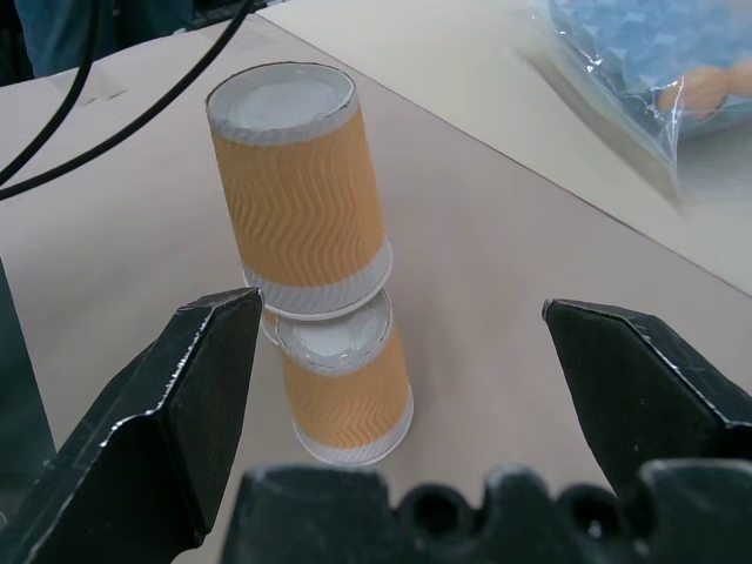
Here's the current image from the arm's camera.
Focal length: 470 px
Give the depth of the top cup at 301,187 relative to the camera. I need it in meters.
The depth is 0.148 m.
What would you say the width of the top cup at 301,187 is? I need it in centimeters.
5.2 cm
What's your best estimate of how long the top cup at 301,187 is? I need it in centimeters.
Best guess, 9.4 cm.
